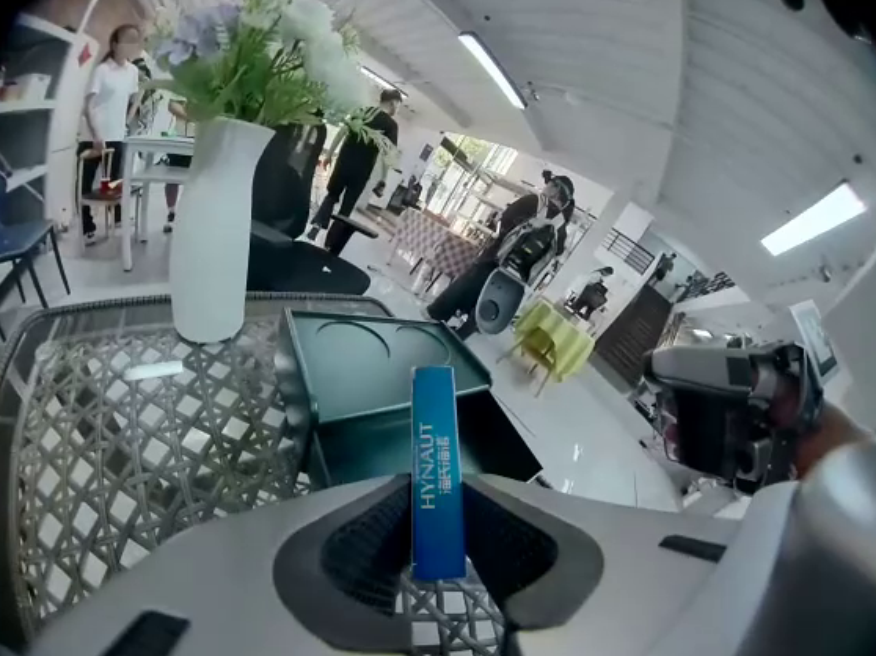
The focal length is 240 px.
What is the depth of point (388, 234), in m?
4.279
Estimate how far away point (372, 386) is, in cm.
22.1
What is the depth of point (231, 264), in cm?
19.3
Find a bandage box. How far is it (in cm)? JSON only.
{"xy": [435, 465], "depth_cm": 9.4}
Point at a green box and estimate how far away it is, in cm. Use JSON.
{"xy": [375, 379], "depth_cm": 23.2}
